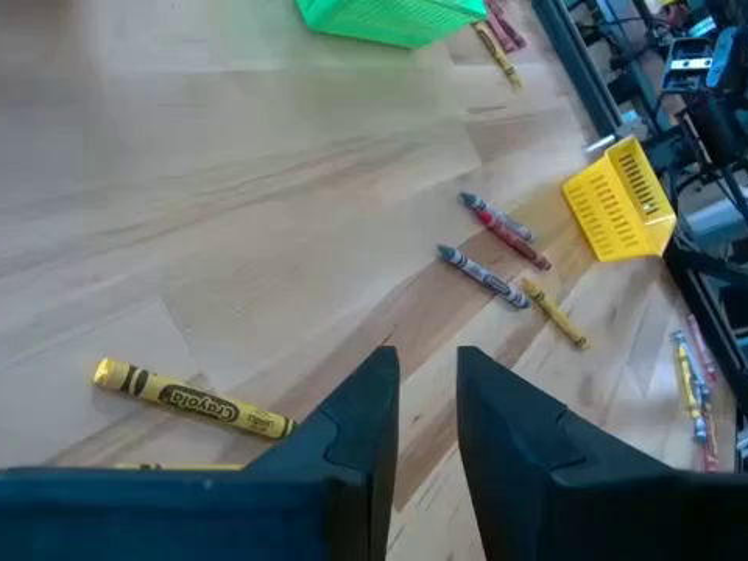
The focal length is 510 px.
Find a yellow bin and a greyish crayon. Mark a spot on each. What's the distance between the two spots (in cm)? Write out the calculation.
Yellow bin: at (616, 195), depth ≈ 47.5 cm
Greyish crayon: at (452, 256), depth ≈ 32.4 cm
Difference in the image plane ≈ 18.7 cm
Depth difference = 47.5 - 32.4 = 15.1 cm
Straight-line distance = √(difference in the image plane² + depth difference²) = √(18.7² + 15.1²) = 24.0 cm
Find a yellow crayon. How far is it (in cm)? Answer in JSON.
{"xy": [120, 376], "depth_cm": 16.5}
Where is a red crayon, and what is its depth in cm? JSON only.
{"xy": [486, 218], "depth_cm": 37.4}
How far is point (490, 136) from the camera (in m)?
0.438
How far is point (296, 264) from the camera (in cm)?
23.9
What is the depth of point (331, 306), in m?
0.245
